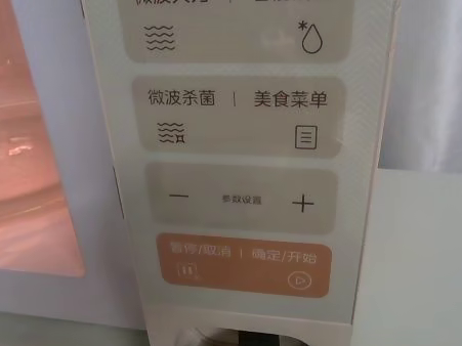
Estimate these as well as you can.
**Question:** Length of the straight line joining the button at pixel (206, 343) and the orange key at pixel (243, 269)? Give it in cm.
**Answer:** 5 centimetres

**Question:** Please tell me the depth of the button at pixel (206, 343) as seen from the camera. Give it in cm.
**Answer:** 16 centimetres

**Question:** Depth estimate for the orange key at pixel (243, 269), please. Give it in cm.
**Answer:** 14 centimetres

